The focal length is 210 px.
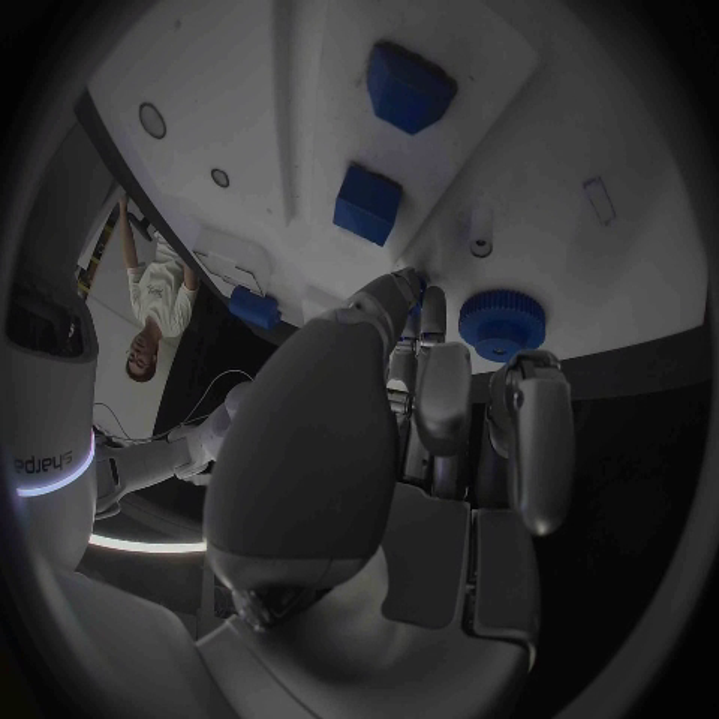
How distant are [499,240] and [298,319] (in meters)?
0.25

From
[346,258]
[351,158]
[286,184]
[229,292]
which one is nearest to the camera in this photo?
[351,158]

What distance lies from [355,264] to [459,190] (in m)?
0.07

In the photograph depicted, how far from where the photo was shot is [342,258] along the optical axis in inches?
4.87

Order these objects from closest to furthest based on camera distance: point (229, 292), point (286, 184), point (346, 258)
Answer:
point (286, 184), point (346, 258), point (229, 292)

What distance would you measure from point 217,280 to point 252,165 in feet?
0.77

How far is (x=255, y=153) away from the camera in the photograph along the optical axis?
64mm

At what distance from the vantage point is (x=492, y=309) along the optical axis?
102 mm

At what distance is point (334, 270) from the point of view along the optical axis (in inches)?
5.60

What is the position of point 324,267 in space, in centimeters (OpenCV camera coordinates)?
(-2.9, -5.5, 14.5)

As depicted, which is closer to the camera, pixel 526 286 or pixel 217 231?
pixel 526 286

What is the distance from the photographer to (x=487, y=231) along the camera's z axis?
0.217 feet

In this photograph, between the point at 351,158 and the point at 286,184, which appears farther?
the point at 286,184

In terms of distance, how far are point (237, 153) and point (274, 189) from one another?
24 millimetres

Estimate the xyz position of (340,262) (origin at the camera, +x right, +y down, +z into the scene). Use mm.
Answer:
(-15, -52, 129)

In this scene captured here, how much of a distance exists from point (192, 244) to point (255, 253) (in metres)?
0.12

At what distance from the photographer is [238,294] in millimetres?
216

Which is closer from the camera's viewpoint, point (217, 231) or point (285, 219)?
point (285, 219)

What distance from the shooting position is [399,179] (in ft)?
0.21

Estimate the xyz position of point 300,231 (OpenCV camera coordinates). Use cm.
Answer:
(-4.0, -6.6, 11.7)

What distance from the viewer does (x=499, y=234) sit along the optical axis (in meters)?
0.07

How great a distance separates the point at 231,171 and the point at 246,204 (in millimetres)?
21

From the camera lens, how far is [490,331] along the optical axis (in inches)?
4.31
